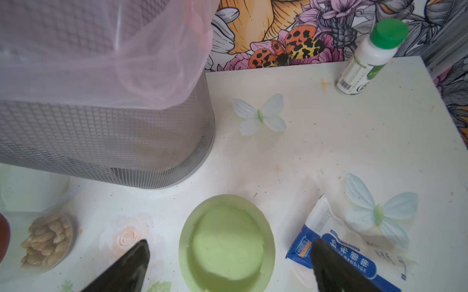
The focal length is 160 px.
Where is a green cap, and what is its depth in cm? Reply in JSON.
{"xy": [390, 31], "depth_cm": 22.9}
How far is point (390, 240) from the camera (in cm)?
23.6
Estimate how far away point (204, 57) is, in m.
0.118
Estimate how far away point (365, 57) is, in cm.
25.6
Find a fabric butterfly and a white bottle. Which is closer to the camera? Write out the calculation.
Fabric butterfly: pixel (301, 46), depth ≈ 33.7 cm
White bottle: pixel (376, 51), depth ≈ 24.4 cm
Depths: 24.4 < 33.7
Answer: white bottle
